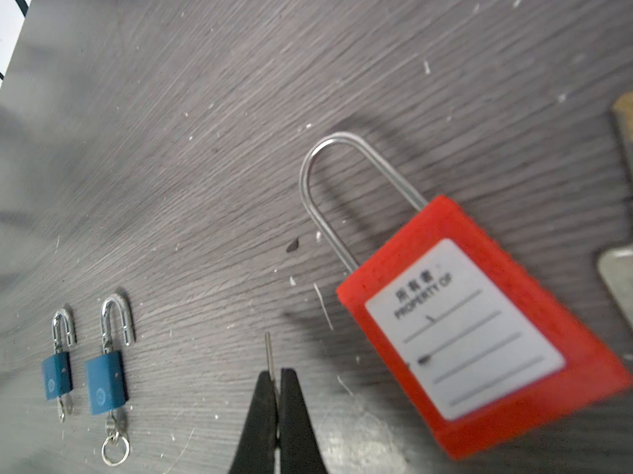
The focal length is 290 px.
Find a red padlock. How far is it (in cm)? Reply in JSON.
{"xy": [496, 363], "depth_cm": 6.1}
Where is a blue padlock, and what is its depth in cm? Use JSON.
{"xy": [55, 366], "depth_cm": 26.1}
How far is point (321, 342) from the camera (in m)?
0.109
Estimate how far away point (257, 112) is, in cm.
13.3
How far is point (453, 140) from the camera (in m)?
0.085
